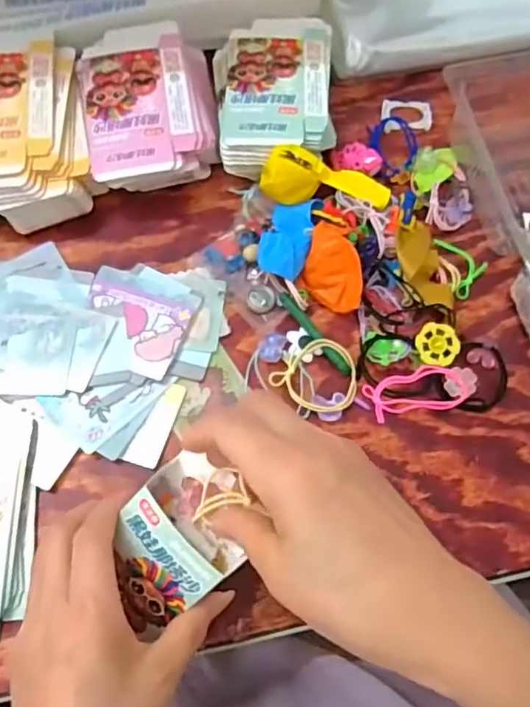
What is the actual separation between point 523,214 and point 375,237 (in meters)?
0.137

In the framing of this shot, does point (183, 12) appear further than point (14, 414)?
Yes

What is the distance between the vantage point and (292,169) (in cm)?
42.9

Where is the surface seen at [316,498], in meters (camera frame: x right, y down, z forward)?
(0.021, 0.058, 0.227)

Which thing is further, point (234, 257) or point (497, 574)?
point (234, 257)

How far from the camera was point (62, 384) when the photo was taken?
0.410m

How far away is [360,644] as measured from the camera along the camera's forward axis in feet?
0.703

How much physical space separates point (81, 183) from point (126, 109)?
70mm

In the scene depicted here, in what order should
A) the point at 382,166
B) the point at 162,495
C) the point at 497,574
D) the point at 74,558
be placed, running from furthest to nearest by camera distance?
the point at 382,166 → the point at 497,574 → the point at 162,495 → the point at 74,558

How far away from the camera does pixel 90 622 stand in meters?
0.273

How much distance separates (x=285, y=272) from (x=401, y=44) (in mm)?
258

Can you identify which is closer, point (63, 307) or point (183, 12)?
point (63, 307)

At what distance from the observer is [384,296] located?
44.3 cm

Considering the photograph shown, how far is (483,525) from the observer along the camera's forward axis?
387mm

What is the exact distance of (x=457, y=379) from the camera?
0.416 meters

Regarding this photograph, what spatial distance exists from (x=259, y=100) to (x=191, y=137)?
67 mm

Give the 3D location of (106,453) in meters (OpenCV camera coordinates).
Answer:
(-0.111, 0.070, 0.397)

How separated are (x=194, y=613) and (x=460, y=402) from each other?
232 millimetres

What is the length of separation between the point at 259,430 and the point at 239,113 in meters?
0.313

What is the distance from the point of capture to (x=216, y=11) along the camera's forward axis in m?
0.510

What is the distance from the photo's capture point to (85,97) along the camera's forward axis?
45.8cm

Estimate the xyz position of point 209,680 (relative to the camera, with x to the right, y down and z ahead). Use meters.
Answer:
(-0.041, 0.239, 0.417)

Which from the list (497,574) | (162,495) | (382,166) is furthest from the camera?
(382,166)
